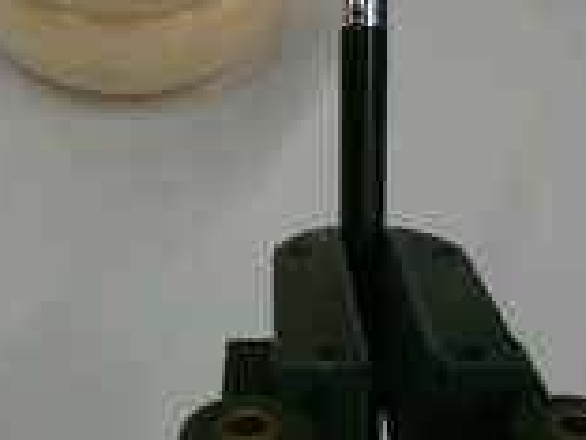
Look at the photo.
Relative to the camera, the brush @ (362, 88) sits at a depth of 9 centimetres.
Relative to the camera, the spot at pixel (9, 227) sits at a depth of 23 centimetres.
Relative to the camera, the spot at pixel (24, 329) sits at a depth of 21 centimetres.
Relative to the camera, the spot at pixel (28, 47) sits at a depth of 24 centimetres.
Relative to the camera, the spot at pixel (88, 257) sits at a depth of 23 centimetres.
